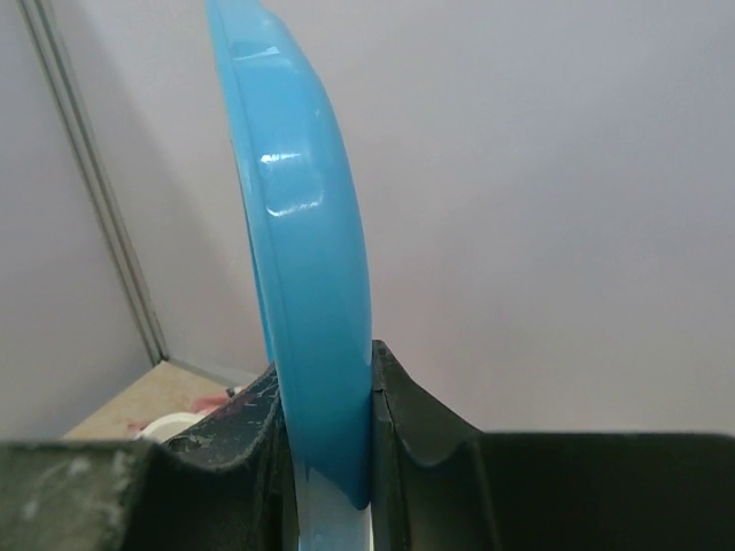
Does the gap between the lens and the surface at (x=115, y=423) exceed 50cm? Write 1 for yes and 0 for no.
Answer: 1
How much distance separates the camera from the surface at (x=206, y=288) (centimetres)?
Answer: 85.8cm
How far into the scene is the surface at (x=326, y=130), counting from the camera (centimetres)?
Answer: 9.0cm
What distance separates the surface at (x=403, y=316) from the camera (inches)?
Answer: 26.5in
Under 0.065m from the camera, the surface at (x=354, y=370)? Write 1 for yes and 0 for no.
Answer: 0
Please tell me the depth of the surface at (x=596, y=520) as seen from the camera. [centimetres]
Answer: 3.1cm
